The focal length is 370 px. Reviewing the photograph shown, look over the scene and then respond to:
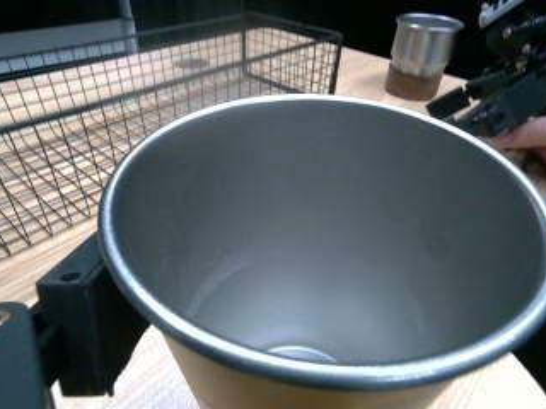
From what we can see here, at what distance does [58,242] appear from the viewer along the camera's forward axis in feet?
0.788

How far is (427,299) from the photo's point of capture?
9.4 cm

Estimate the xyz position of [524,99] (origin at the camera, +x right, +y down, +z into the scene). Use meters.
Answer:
(0.196, -0.082, 0.285)

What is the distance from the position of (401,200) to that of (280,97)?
0.132ft

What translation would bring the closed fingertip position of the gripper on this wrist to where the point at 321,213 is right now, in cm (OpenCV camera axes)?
(0.4, -0.4, 0.0)

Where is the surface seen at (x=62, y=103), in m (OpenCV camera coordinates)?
(-0.234, -0.113, 0.407)

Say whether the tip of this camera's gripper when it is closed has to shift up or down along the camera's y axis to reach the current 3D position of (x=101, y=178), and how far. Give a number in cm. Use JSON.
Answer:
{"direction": "up", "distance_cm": 2.8}

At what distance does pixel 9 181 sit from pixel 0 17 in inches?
75.63

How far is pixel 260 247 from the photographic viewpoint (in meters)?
0.121

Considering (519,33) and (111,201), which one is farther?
(519,33)

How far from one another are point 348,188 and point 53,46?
77.18 inches

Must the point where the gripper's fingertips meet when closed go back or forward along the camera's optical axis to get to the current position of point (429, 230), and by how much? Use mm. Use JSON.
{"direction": "back", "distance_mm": 23}

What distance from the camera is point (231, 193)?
0.099 metres

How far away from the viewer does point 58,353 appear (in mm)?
65

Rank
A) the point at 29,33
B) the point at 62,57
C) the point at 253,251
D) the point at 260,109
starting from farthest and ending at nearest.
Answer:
the point at 62,57, the point at 29,33, the point at 253,251, the point at 260,109

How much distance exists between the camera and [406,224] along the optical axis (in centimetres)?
9.6

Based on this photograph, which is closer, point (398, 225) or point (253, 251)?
point (398, 225)

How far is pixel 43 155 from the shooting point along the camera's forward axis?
32.1 cm

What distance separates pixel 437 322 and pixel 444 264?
1.5 centimetres

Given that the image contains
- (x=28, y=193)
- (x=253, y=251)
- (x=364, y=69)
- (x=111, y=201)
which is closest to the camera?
(x=111, y=201)

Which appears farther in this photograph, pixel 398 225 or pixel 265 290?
pixel 265 290

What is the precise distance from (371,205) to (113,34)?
6.705 feet

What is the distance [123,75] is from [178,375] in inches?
16.60

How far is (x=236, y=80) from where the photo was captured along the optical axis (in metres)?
0.481

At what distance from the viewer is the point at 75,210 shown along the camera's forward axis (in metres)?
0.265

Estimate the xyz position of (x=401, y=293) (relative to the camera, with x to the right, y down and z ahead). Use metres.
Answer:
(0.036, 0.025, 0.102)

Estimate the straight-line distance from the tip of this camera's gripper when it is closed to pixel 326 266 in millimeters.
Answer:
23
